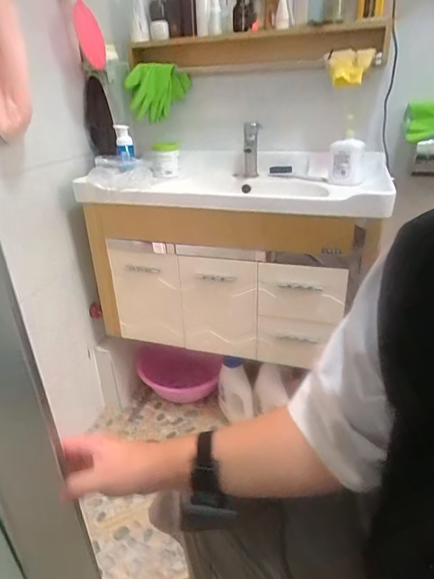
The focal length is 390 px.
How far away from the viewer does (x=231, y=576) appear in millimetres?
542

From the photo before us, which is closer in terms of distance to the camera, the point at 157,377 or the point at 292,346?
the point at 292,346

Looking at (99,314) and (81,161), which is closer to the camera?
(81,161)

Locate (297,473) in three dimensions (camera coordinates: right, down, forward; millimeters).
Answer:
(95, 217, 462)

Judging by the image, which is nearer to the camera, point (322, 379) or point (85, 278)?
point (322, 379)

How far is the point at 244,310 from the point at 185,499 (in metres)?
0.601

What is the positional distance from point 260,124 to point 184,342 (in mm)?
688

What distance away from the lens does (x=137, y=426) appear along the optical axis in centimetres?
132.9

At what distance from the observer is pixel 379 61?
103.1 centimetres

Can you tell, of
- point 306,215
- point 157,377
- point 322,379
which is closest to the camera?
point 322,379

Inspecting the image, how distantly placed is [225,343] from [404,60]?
0.903m

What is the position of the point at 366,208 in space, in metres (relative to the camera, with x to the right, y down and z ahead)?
(0.312, -0.169, 0.814)

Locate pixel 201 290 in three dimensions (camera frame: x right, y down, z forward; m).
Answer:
(-0.043, 0.002, 1.048)

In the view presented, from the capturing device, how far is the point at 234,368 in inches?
50.21

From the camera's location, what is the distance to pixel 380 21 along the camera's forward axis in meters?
1.005

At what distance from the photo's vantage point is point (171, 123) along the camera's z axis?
129.9cm

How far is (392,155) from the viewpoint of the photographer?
3.738 feet

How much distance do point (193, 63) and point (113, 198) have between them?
523mm

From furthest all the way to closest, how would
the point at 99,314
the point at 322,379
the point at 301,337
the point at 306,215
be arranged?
the point at 99,314 → the point at 301,337 → the point at 306,215 → the point at 322,379

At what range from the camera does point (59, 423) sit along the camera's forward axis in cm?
124.8

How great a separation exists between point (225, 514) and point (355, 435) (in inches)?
7.36

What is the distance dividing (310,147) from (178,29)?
1.717 ft

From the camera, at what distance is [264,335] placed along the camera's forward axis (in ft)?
3.452
